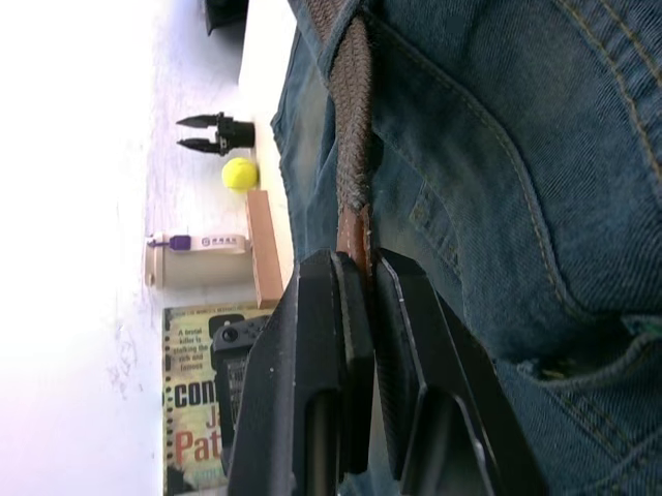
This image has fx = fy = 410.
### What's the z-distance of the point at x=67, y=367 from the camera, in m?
0.604 meters

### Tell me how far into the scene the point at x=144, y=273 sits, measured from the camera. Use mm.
644 millimeters

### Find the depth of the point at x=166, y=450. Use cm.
55.6 centimeters

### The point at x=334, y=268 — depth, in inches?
3.2 inches

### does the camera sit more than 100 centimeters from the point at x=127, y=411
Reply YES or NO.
NO

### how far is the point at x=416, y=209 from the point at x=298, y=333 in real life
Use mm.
172 millimeters

